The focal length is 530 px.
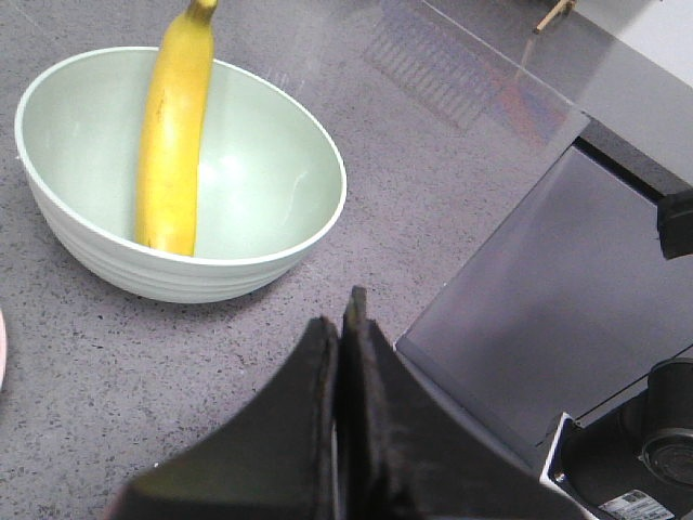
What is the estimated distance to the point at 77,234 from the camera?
269 millimetres

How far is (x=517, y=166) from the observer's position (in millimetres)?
679

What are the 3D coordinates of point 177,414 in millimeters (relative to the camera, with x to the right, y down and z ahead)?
(-99, 104, 311)

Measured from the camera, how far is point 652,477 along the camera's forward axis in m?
0.437

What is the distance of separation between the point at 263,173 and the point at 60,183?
14.3 centimetres

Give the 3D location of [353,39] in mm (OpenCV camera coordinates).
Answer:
(8, -275, 748)

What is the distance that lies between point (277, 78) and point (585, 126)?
0.526 m

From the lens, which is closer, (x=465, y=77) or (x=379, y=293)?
(x=379, y=293)

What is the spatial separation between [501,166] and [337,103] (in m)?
0.221

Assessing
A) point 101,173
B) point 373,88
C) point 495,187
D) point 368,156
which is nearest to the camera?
point 101,173

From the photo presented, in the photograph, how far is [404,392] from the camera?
0.086 m

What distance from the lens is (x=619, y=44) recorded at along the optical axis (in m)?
1.317

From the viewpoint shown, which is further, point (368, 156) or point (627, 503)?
point (368, 156)

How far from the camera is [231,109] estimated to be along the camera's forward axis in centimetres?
41.4

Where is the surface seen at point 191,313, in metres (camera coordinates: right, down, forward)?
(-0.105, 0.052, 0.358)

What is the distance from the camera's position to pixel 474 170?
633 millimetres

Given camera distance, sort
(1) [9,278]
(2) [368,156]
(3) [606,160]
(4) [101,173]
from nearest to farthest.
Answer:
1. (1) [9,278]
2. (4) [101,173]
3. (2) [368,156]
4. (3) [606,160]

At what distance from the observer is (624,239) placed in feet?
3.200

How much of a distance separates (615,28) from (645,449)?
1.247m

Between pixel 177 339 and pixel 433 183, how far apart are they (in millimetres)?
337

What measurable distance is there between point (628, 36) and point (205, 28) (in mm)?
1336

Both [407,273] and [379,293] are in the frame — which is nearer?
[379,293]

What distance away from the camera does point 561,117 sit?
843 millimetres
